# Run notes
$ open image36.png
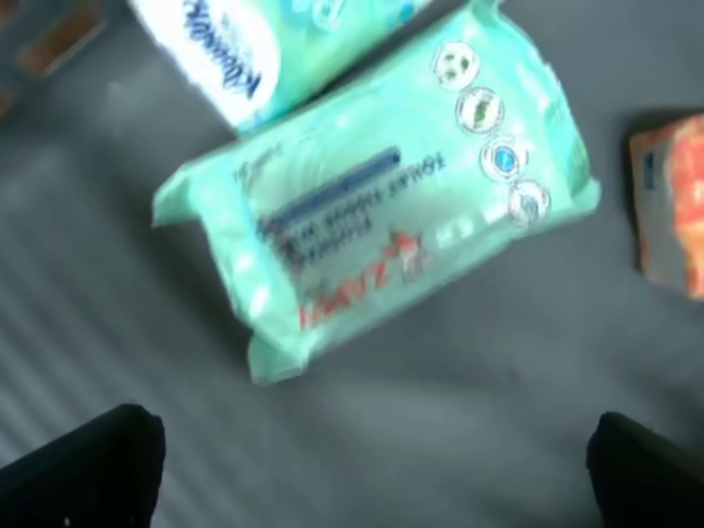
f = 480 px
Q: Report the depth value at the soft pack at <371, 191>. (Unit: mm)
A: 141
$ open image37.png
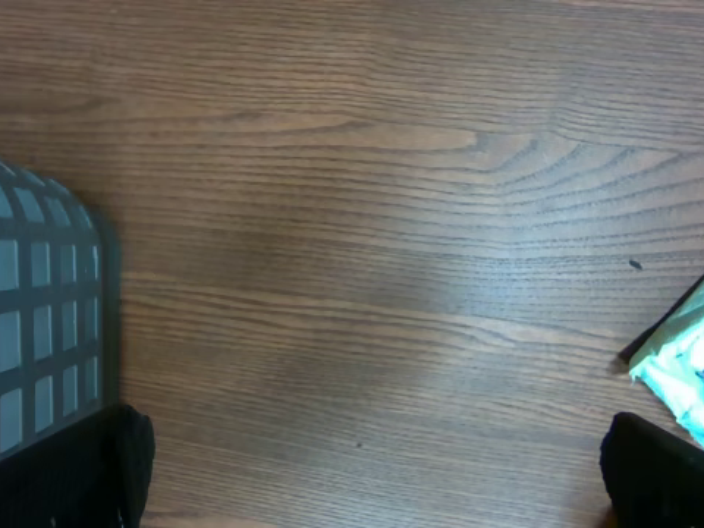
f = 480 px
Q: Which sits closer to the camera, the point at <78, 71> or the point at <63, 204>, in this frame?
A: point at <63, 204>
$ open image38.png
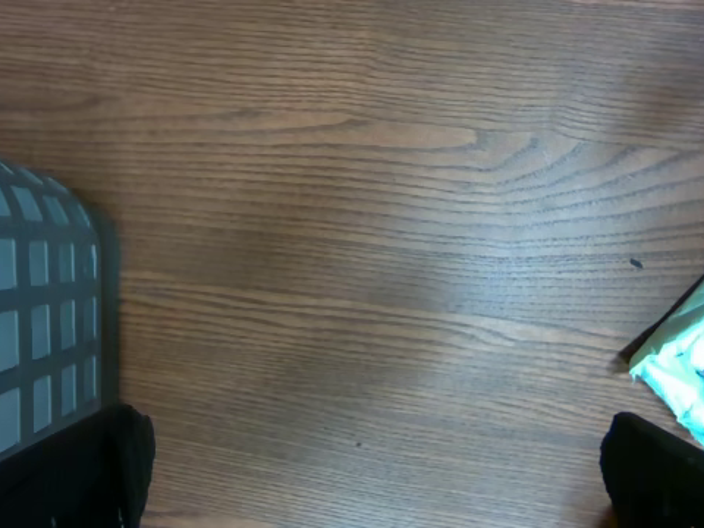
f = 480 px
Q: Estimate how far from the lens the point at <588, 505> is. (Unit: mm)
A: 307
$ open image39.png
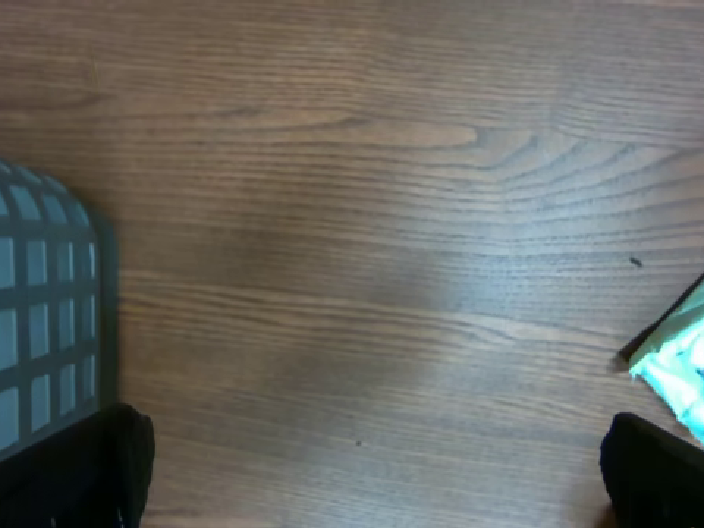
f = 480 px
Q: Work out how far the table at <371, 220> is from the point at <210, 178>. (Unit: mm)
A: 115
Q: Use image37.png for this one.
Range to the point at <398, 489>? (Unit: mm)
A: 323
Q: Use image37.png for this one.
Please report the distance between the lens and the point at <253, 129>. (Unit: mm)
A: 330
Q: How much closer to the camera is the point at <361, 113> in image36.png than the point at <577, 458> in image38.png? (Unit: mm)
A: 167
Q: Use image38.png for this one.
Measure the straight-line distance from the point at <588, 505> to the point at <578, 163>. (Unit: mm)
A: 226
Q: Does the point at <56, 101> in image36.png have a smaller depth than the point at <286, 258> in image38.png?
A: yes
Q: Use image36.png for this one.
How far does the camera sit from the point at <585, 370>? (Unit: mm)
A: 167
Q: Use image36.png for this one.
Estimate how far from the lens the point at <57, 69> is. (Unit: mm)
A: 148
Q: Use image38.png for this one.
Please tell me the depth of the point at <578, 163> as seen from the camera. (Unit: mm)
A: 304
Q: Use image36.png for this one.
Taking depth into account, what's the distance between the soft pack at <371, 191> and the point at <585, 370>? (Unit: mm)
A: 102
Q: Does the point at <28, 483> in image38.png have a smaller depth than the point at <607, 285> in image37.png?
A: yes
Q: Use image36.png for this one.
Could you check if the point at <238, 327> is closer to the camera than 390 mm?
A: yes
